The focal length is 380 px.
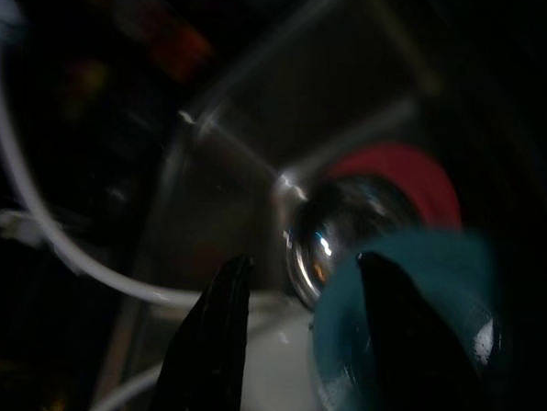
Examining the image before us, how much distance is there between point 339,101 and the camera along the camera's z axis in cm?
50.3

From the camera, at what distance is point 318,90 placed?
493 millimetres

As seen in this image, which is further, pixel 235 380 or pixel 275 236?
pixel 275 236

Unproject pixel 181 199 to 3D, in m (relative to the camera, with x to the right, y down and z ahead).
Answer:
(-0.112, -0.007, 0.456)

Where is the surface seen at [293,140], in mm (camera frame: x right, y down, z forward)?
(29, -95, 544)

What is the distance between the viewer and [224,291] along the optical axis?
0.087m

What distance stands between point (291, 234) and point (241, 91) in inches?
7.95

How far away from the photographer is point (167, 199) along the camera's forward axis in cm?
44.6

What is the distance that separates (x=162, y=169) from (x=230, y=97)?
132 millimetres

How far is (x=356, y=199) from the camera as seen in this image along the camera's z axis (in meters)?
0.409

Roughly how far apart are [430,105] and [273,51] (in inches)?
8.16

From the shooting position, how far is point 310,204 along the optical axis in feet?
1.416

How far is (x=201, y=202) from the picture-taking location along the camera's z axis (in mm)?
473

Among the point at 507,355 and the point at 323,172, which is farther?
the point at 323,172

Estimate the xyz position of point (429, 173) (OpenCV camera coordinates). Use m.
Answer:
(0.164, -0.034, 0.386)

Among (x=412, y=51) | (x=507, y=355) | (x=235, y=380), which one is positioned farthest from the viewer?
(x=412, y=51)

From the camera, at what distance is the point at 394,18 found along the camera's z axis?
1.363ft

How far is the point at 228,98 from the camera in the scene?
503 mm

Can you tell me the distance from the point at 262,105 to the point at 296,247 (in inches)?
7.96

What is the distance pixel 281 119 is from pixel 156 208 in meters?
0.210

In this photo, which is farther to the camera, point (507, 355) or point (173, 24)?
point (173, 24)

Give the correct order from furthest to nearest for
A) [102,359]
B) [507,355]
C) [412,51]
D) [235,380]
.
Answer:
[412,51], [102,359], [507,355], [235,380]

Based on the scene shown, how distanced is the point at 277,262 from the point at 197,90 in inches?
10.55
